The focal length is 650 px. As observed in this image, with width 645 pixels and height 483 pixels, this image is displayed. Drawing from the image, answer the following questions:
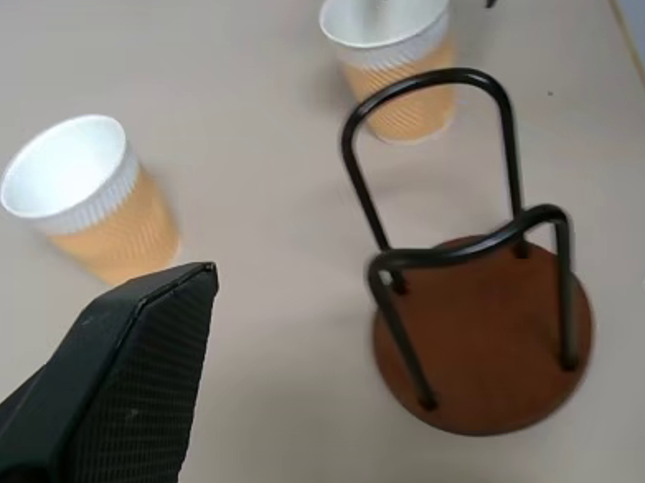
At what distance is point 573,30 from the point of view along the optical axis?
404mm

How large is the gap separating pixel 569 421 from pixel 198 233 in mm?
239

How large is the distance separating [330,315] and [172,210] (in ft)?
0.474

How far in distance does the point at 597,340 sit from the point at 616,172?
10.2 centimetres

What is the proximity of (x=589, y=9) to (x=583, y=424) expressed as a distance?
277 mm

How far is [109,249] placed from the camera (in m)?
0.368

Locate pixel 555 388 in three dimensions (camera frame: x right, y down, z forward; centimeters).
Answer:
(9.8, 6.2, 26.9)

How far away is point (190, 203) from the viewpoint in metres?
0.422

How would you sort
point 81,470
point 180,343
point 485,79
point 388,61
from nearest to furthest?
point 81,470 < point 180,343 < point 485,79 < point 388,61

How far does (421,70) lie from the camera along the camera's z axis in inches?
14.46

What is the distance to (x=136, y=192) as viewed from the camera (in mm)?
363

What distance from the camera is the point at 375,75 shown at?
370 millimetres

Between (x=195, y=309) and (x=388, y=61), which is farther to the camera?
(x=388, y=61)

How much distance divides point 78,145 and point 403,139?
19.1cm

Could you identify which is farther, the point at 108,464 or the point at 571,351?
the point at 571,351

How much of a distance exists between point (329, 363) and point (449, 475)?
0.079 m

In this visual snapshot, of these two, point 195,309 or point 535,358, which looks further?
point 535,358

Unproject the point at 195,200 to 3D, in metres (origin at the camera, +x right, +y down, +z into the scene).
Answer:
(-0.081, -0.027, 0.423)

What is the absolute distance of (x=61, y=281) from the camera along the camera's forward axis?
412 millimetres

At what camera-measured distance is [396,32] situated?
395mm

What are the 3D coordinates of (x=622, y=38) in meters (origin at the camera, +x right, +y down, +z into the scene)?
(0.185, -0.126, 0.387)

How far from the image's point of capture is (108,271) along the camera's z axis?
38.4cm

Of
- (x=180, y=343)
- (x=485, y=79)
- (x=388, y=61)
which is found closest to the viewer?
(x=180, y=343)
